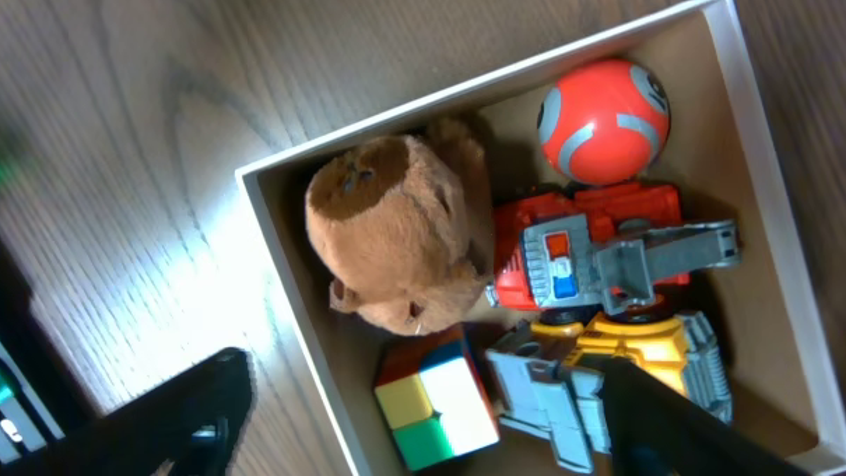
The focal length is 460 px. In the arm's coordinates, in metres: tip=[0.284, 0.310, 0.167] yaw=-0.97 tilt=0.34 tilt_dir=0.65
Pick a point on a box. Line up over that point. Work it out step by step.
Box: pixel (277, 258)
Where the gripper would land: (427, 288)
Gap right in the image ≈ -0.060 m
Gap up in the image ≈ 0.013 m
Image right, in the arm's axes = (cos(yaw), sin(yaw)) = (cos(-0.97), sin(-0.97)) = (0.565, -0.825)
Image up, in the arm's axes = (-sin(yaw), cos(yaw)) = (0.825, 0.565)
Move = gap right × image right + gap up × image up = -0.060 × (0.565, -0.825) + 0.013 × (0.825, 0.565) = (-0.023, 0.057) m
Goal = tip + move = (0.284, 0.310) + (-0.023, 0.057) = (0.261, 0.367) m
Distance to move = √((-0.023)² + 0.057²) = 0.061 m
Lined up before moving (within 0.02 m)? 0.061 ≥ 0.02, so no
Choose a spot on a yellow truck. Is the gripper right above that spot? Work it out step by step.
Yellow truck: pixel (657, 347)
Where the gripper would land: (427, 288)
Gap right in the image ≈ 0.099 m
Gap up in the image ≈ -0.027 m
Image right, in the arm's axes = (cos(yaw), sin(yaw)) = (cos(-0.97), sin(-0.97)) = (0.565, -0.825)
Image up, in the arm's axes = (-sin(yaw), cos(yaw)) = (0.825, 0.565)
Move = gap right × image right + gap up × image up = 0.099 × (0.565, -0.825) + (-0.027) × (0.825, 0.565) = (0.034, -0.097) m
Goal = tip + move = (0.284, 0.310) + (0.034, -0.097) = (0.318, 0.213) m
Distance to move = √(0.034² + (-0.097)²) = 0.103 m
Lined up (within 0.02 m)? 0.103 ≥ 0.02, so no
